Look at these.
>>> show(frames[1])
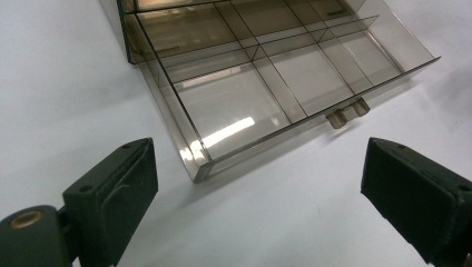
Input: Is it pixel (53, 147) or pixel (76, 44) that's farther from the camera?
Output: Pixel (76, 44).
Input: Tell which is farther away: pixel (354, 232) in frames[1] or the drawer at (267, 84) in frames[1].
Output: The drawer at (267, 84) in frames[1].
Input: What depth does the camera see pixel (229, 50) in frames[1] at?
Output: 7.4 inches.
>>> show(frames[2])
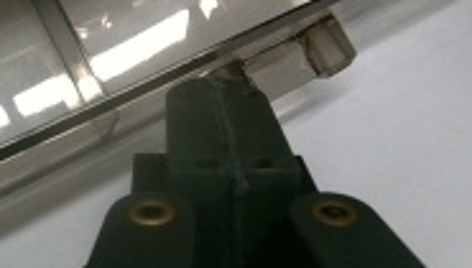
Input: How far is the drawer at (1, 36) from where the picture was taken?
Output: 4.4 inches.
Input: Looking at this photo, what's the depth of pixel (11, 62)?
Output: 4.5 inches.
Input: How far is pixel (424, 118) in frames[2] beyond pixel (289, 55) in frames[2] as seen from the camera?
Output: 1.2 inches.
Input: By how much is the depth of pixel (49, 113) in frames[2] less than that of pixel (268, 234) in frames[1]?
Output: 0.8 inches.
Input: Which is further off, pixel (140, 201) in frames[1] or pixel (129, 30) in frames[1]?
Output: Pixel (129, 30) in frames[1].
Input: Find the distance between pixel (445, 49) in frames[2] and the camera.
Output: 6.1 inches.
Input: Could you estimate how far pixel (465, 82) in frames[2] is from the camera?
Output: 6.0 inches.
